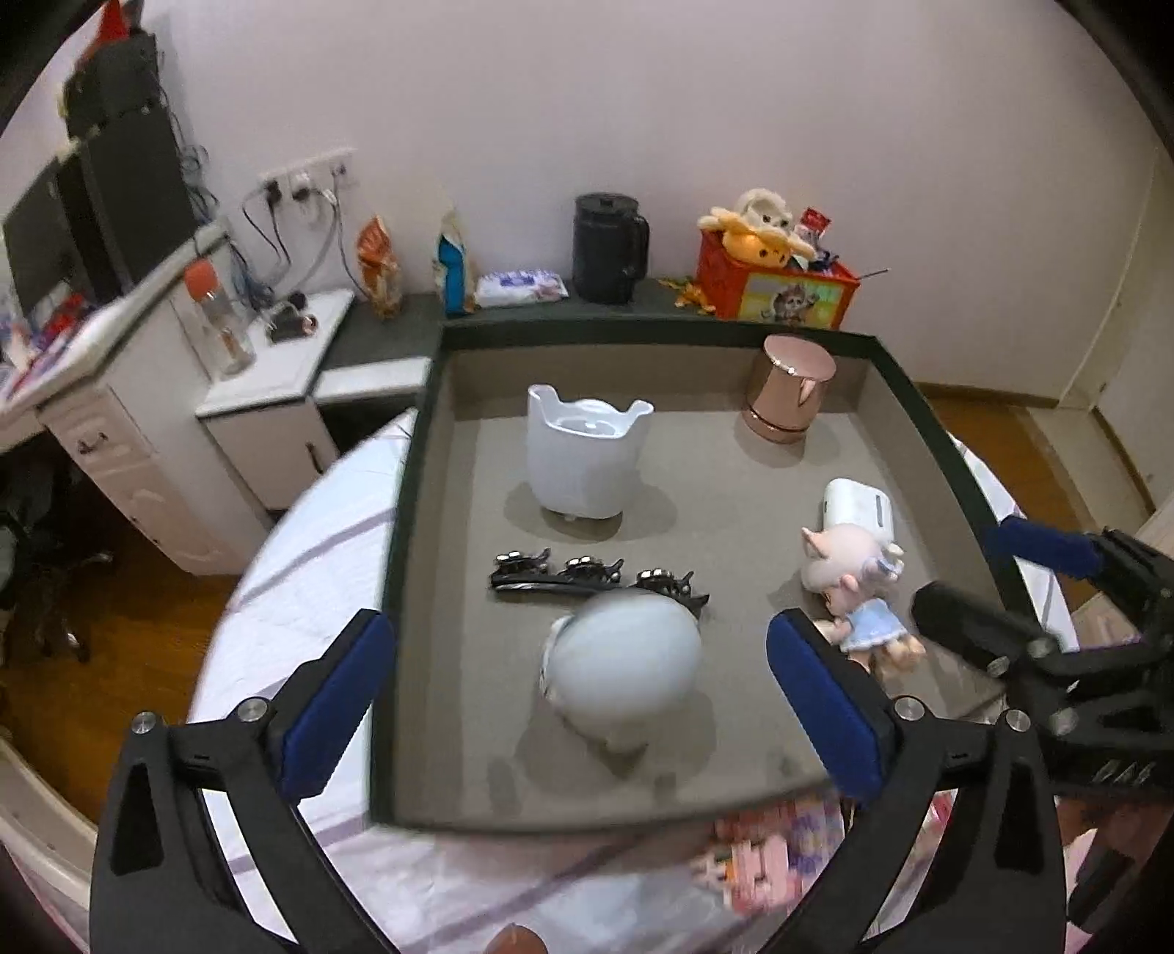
**Question:** How far is the rose-gold cylinder seen at (x=787, y=390) from the bedsheet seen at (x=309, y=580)? No need to be exact.
**Answer:** 11 in

**Question:** So how far away from us is the white case in this picture? No need to be exact.
**Answer:** 8 in

**Question:** Between the blue dress seen at (x=863, y=591) and the white case seen at (x=859, y=508), how far is it? No need to be exact.
**Answer:** 2 in

**Question:** what is distance between the pale blue round toy seen at (x=624, y=668) and the white eared container seen at (x=584, y=459)
No need to be exact.
**Answer:** 4 in

**Question:** Grasp planning: width of the white eared container? No need to be exact.
**Answer:** 2 in

**Question:** Estimate, in the real 3D scene, the distance from the red toy box seen at (x=775, y=283) to the black jug seen at (x=610, y=246). No need to be exact.
**Answer:** 14 in

**Question:** Figure out whether the black jug or the dark-rimmed tray is nearer the camera.
**Answer:** The dark-rimmed tray

